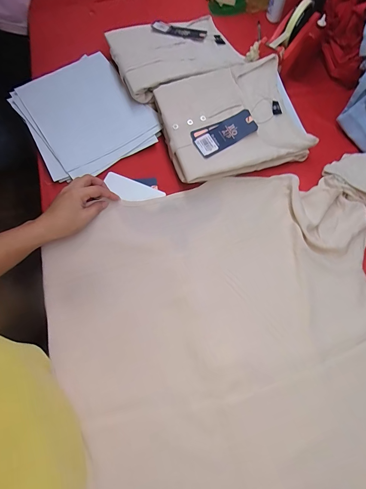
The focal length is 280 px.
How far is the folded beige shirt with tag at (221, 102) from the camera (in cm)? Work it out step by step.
Edge pixels: (177, 175), (317, 139)
Physical size ~ 28.1 cm
Size in the image = sqrt((317 - 177)**2 + (175 - 139)**2) = 145 px
Depth = focal length * physical size / size in the image = 280 * 28.1 / 145 = 54.3 cm
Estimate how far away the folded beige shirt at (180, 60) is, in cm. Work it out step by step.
Edge pixels: (119, 75), (219, 32)
Physical size ~ 23.3 cm
Size in the image = sqrt((219 - 119)**2 + (75 - 32)**2) = 109 px
Depth = focal length * physical size / size in the image = 280 * 23.3 / 109 = 59.9 cm
